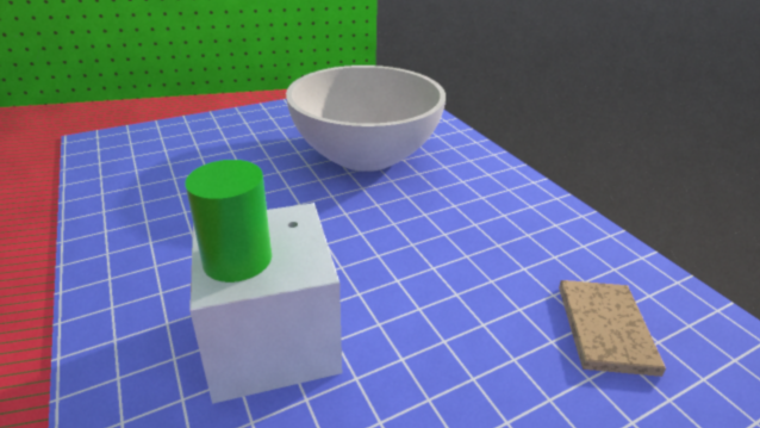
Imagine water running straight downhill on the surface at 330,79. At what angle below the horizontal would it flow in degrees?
82
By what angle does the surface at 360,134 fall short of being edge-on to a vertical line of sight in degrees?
7
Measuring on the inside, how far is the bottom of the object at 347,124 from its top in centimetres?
6.0
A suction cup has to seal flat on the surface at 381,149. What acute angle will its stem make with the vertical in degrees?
66
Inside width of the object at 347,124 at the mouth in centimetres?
13.0
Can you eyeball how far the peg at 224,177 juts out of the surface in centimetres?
4.7
